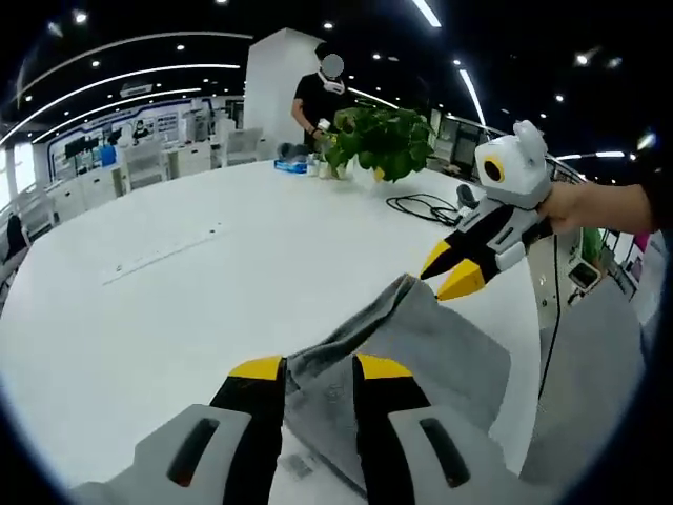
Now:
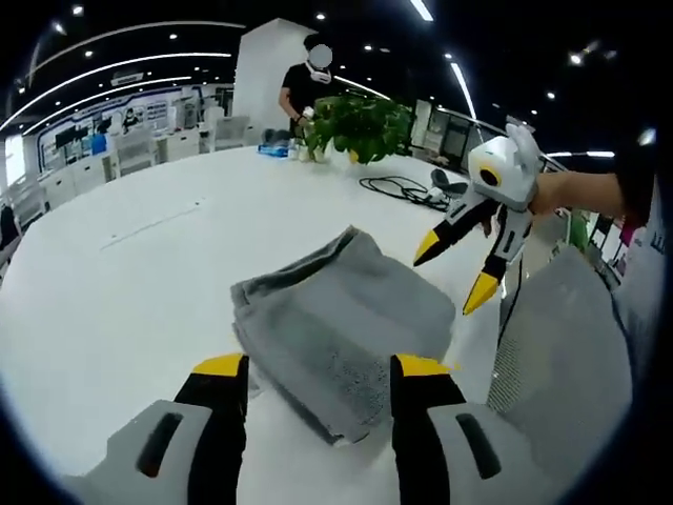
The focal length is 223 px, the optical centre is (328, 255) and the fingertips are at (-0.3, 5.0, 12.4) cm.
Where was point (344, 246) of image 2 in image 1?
[400, 301]
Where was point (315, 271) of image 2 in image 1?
[369, 336]
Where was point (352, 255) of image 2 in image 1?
[409, 310]
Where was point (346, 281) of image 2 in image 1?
[402, 344]
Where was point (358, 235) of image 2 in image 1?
[414, 284]
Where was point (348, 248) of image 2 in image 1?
[404, 303]
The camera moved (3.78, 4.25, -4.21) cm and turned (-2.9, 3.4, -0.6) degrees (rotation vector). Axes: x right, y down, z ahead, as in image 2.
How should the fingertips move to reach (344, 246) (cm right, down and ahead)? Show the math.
Same point in image 1: (400, 301)
Lens distortion: small
With the camera's turn undone = (400, 301) rotated by (2.9, -3.4, 0.6) degrees = (385, 289)
Shift in y = 289 - 246 = 43 px
Pixels from centre = 289 - 255 = 34 px
Depth = (focal length * move down - pixels from centre * move ahead) / shift = (223 * 4.25 - 34 * (-4.21)) / 43 = (947.75 - (-143.14)) / 43 = 1090.89 / 43 = 25.4 cm
Right of the camera = (x - centre x) * depth / focal length = (344 - 328) * 25.4 / 223 = 1.8 cm
Down from the camera = (y - centre y) * depth / focal length = (246 - 255) * 25.4 / 223 = -1.0 cm
Offset = (right, down, depth) - fingertips = (1.8, -1.0, 25.4) - (-0.3, 5.0, 12.4) = (2.1, -6.0, 13.0) cm
Between the fingers? no
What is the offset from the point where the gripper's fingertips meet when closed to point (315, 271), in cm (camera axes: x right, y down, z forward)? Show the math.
Same point in image 1: (369, 336)
Lens distortion: small
With the camera's turn undone = (369, 336) rotated by (2.9, -3.4, 0.6) degrees = (354, 323)
Shift in y = 323 - 271 = 52 px
Pixels from centre = 323 - 255 = 68 px
Depth = (focal length * move down - pixels from centre * move ahead) / shift = (223 * 4.25 - 68 * (-4.21)) / 52 = (947.75 - (-286.28)) / 52 = 1234.03 / 52 = 23.7 cm
Right of the camera = (x - centre x) * depth / focal length = (315 - 328) * 23.7 / 223 = -1.4 cm
Down from the camera = (y - centre y) * depth / focal length = (271 - 255) * 23.7 / 223 = 1.7 cm
Offset = (right, down, depth) - fingertips = (-1.4, 1.7, 23.7) - (-0.3, 5.0, 12.4) = (-1.1, -3.3, 11.3) cm
Between the fingers? no
